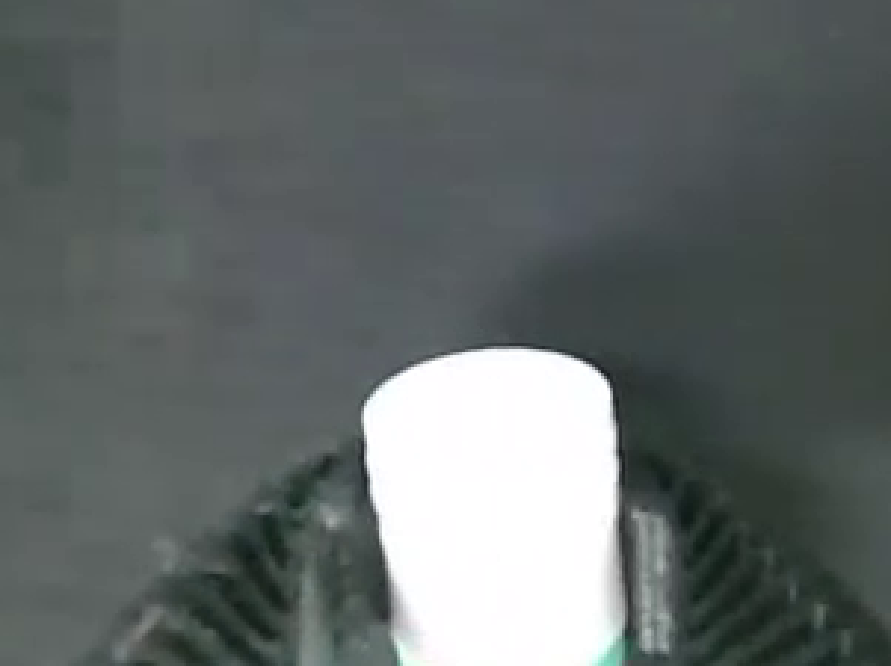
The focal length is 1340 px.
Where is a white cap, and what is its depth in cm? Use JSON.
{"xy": [489, 439], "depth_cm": 11.5}
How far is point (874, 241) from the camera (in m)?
0.126
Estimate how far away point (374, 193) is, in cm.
12.7
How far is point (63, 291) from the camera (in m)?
0.134
